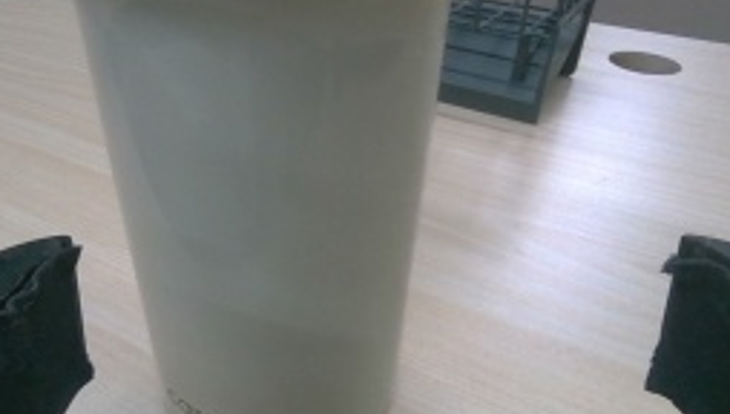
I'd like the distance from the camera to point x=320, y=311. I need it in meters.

Roughly 0.148 m from the viewpoint.

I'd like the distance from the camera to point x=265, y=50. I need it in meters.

Roughly 0.107 m from the viewpoint.

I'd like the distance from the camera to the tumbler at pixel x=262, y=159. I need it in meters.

Roughly 0.120 m from the viewpoint.

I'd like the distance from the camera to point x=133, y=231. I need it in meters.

Roughly 0.144 m from the viewpoint.

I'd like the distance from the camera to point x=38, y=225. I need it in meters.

Roughly 0.273 m from the viewpoint.

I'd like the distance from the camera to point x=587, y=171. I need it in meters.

Roughly 0.344 m from the viewpoint.

